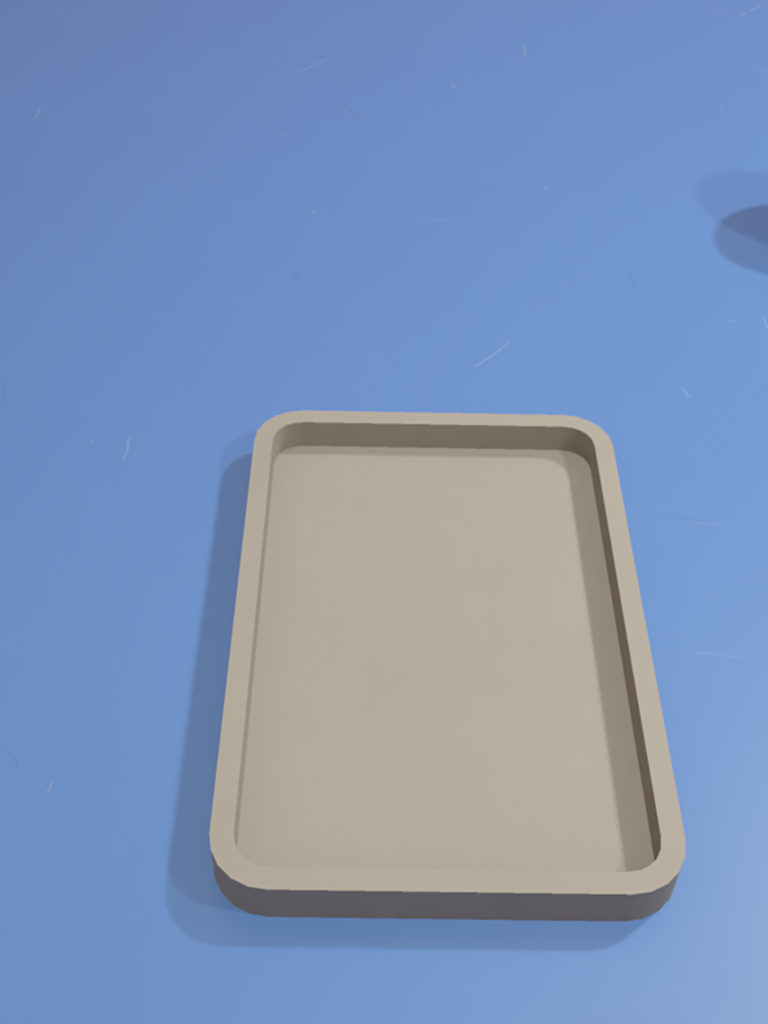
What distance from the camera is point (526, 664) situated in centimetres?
39.8

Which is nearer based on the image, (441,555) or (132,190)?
(441,555)

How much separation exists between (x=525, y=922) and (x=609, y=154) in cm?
41.1

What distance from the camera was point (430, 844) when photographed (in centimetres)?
35.3

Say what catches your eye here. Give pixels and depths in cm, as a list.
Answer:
- tray [441, 678]: 39.4 cm

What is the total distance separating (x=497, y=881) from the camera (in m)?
0.33

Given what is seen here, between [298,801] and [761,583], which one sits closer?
[298,801]

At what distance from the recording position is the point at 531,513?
1.462 ft

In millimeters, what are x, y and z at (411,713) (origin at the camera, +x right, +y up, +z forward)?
(8, -60, 384)

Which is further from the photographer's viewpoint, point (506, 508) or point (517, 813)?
point (506, 508)

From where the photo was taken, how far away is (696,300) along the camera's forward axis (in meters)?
0.54

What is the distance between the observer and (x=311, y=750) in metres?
0.37

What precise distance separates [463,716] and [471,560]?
64mm

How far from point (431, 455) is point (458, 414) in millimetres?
18

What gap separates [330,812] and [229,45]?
1.610ft

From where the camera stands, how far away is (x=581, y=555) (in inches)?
17.00

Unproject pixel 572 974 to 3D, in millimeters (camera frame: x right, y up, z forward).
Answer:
(48, -118, 330)

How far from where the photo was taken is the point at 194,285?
1.785 ft
